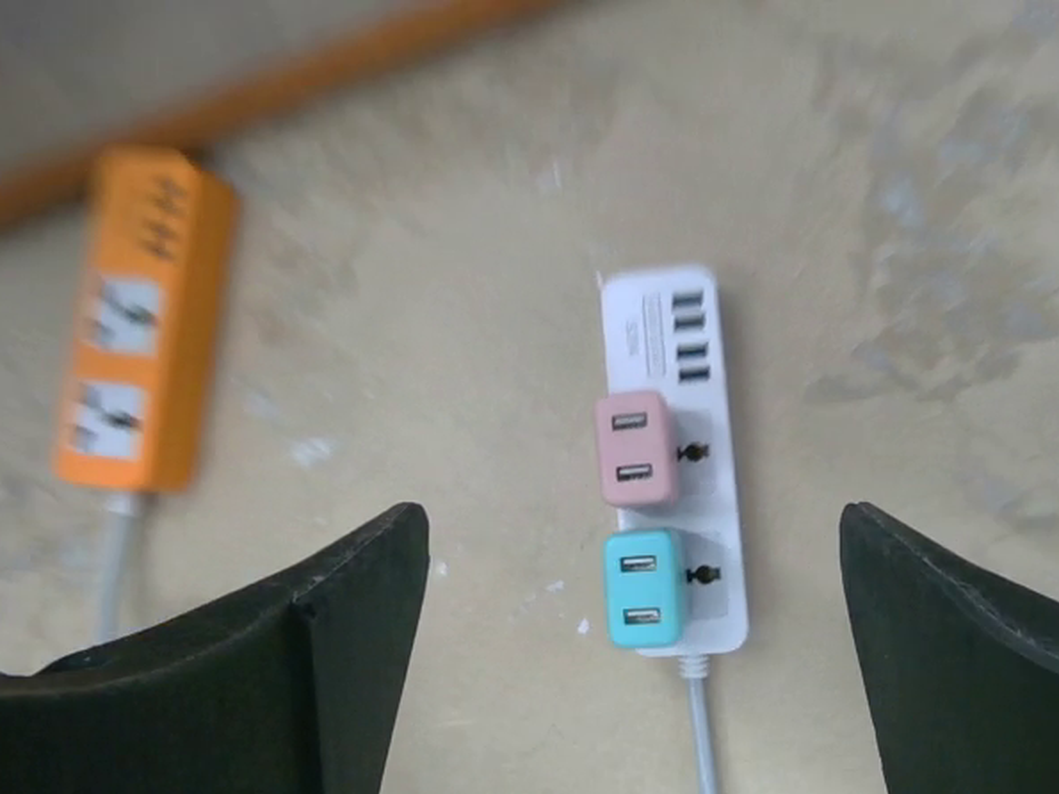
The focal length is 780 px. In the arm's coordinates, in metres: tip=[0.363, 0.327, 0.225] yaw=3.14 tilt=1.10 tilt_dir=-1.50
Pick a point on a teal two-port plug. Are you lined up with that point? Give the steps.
Teal two-port plug: pixel (641, 552)
Spot straight below the gripper: (703, 559)
Error right in the image ≈ -0.018 m
Error up in the image ≈ 0.000 m
Image right, in the arm's axes = (cos(yaw), sin(yaw)) = (cos(3.14), sin(3.14)) = (-1.000, 0.002)
Image up, in the arm's axes = (-sin(yaw), cos(yaw)) = (-0.002, -1.000)
Move = error right × image right + error up × image up = -0.018 × (-1.000, 0.002) + 0.000 × (-0.002, -1.000) = (0.018, 0.000) m
Goal = tip + move = (0.363, 0.327) + (0.018, 0.000) = (0.381, 0.327) m
Distance to move = √(0.018² + 0.000²) = 0.018 m
Lined up (within 0.02 m)? 0.018 < 0.02, so yes
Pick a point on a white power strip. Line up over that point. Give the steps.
White power strip: pixel (662, 319)
Spot straight below the gripper: (703, 559)
Error right in the image ≈ -0.014 m
Error up in the image ≈ 0.098 m
Image right, in the arm's axes = (cos(yaw), sin(yaw)) = (cos(3.14), sin(3.14)) = (-1.000, 0.002)
Image up, in the arm's axes = (-sin(yaw), cos(yaw)) = (-0.002, -1.000)
Move = error right × image right + error up × image up = -0.014 × (-1.000, 0.002) + 0.098 × (-0.002, -1.000) = (0.014, -0.098) m
Goal = tip + move = (0.363, 0.327) + (0.014, -0.098) = (0.377, 0.229) m
Distance to move = √(0.014² + (-0.098)²) = 0.099 m
Lined up before moving (within 0.02 m)? 0.099 ≥ 0.02, so no
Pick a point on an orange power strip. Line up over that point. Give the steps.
Orange power strip: pixel (164, 205)
Spot straight below the gripper: (703, 559)
Error right in the image ≈ -0.249 m
Error up in the image ≈ 0.167 m
Image right, in the arm's axes = (cos(yaw), sin(yaw)) = (cos(3.14), sin(3.14)) = (-1.000, 0.002)
Image up, in the arm's axes = (-sin(yaw), cos(yaw)) = (-0.002, -1.000)
Move = error right × image right + error up × image up = -0.249 × (-1.000, 0.002) + 0.167 × (-0.002, -1.000) = (0.249, -0.167) m
Goal = tip + move = (0.363, 0.327) + (0.249, -0.167) = (0.612, 0.160) m
Distance to move = √(0.249² + (-0.167)²) = 0.300 m
Lined up before moving (within 0.02 m)? 0.300 ≥ 0.02, so no
